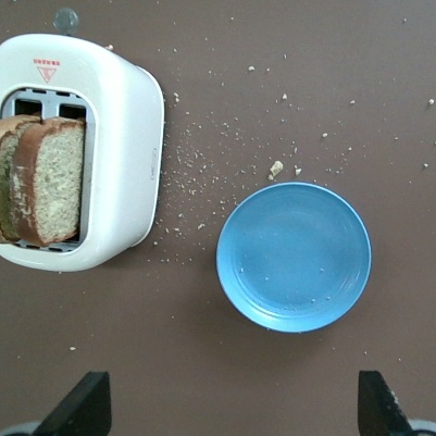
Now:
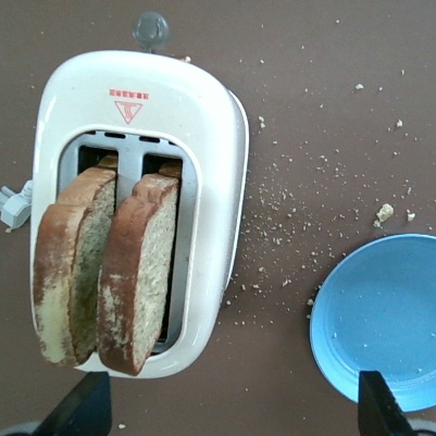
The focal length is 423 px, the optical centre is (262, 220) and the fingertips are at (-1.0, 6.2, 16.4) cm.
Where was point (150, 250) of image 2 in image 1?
[50, 158]
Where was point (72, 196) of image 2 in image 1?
[0, 124]
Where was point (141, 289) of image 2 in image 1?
[42, 182]
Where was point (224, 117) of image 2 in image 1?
[115, 77]
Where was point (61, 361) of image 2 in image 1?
out of view
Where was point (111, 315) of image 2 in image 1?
[18, 194]
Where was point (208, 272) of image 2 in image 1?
[106, 188]
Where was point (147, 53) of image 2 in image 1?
[62, 35]
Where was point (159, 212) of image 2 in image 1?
[59, 135]
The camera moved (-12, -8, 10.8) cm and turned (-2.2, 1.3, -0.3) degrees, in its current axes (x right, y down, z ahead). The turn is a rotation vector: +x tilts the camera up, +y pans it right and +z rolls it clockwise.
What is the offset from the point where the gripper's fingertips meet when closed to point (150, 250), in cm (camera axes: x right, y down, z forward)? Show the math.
Match in image 1: (50, 158)
Lens distortion: small
Without the rotation = (50, 158) rotated by (2.2, -1.3, 0.3) degrees = (37, 139)
Shift in x = 37 - 150 = -113 px
Pixels from centre = 37 - 262 = -225 px
Depth = (focal length × move right - pixels from centre × move ahead) / shift = (423 × (-12) - (-225) × 10.8) / (-113) = (-5076 - (-2430)) / (-113) = -2646 / (-113) = 23.4 cm
Right of the camera = (x - centre x) × depth / focal length = (150 - 262) × 23.4 / 423 = -6.2 cm
Down from the camera = (y - centre y) × depth / focal length = (250 - 220) × 23.4 / 423 = 1.7 cm
From the fingertips = (right, down, depth) - fingertips = (-6.2, 1.7, 23.4) - (-1.0, 6.2, 16.4) = (-5.2, -4.5, 7.0) cm
Between the fingers? no
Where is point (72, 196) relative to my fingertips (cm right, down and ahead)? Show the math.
Match in image 1: (0, 124)
Lens distortion: small
Without the rotation = (0, 124) rotated by (2.2, -1.3, 0.3) degrees = (-16, 104)
Shift in y = 104 - 196 = -92 px
Pixels from centre = 104 - 220 = -116 px
Depth = (focal length × move down - pixels from centre × move ahead) / shift = (423 × (-8) - (-116) × 10.8) / (-92) = (-3384 - (-1252.8)) / (-92) = -2131.2 / (-92) = 23.2 cm
Right of the camera = (x - centre x) × depth / focal length = (72 - 262) × 23.2 / 423 = -10.4 cm
Down from the camera = (y - centre y) × depth / focal length = (196 - 220) × 23.2 / 423 = -1.3 cm
From the fingertips = (right, down, depth) - fingertips = (-10.4, -1.3, 23.2) - (-1.0, 6.2, 16.4) = (-9.4, -7.5, 6.8) cm
Between the fingers? no
